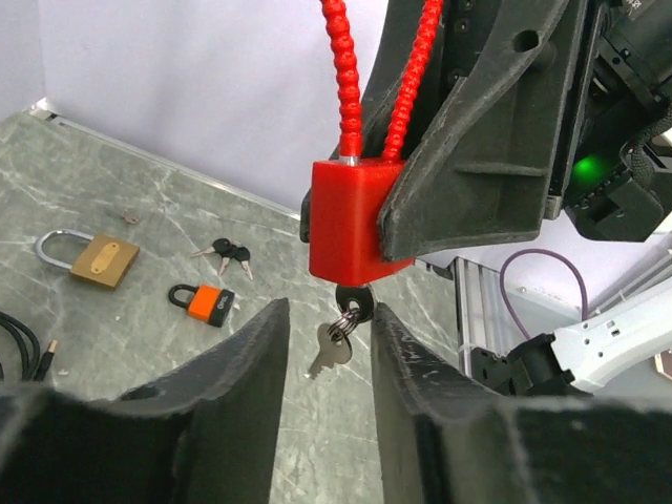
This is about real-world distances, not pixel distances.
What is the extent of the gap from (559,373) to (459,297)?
10.12 inches

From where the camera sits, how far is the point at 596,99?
23.6 cm

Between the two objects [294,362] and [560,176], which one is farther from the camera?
[560,176]

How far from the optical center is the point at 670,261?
0.712 m

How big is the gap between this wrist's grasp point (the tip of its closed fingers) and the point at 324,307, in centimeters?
47.3

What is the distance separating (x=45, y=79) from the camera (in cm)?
68.0

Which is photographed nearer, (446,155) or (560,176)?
(446,155)

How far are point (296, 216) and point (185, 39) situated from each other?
0.290 metres

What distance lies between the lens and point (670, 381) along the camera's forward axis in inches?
31.19

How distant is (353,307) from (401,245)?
2.7cm

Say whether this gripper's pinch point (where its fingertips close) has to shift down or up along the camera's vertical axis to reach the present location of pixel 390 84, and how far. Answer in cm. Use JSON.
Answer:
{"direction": "up", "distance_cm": 7.3}

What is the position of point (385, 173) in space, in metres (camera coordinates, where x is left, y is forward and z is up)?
(-0.013, 0.114, 0.020)

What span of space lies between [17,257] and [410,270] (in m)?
0.527

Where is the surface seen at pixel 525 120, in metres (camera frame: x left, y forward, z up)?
(-0.065, 0.152, 0.045)

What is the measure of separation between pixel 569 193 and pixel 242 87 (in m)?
0.511

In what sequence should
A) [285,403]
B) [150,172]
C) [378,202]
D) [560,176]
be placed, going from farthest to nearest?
[150,172]
[560,176]
[378,202]
[285,403]

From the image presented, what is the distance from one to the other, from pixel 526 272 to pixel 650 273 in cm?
19.4

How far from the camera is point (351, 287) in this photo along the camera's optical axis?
118 mm

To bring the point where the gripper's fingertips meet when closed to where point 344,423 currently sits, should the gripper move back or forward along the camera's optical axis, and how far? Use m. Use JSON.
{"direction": "forward", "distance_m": 0.364}

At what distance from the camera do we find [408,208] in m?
0.114

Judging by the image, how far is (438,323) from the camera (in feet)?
2.228

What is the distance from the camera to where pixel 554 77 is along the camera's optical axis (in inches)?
5.73

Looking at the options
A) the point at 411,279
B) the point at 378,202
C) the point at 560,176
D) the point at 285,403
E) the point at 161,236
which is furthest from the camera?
the point at 411,279

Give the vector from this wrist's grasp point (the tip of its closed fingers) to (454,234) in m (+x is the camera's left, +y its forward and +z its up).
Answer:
(-0.038, -0.012, 0.024)

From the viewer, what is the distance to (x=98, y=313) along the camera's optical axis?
496 millimetres

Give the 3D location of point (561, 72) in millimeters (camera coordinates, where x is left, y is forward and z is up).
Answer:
(-73, 144, 58)
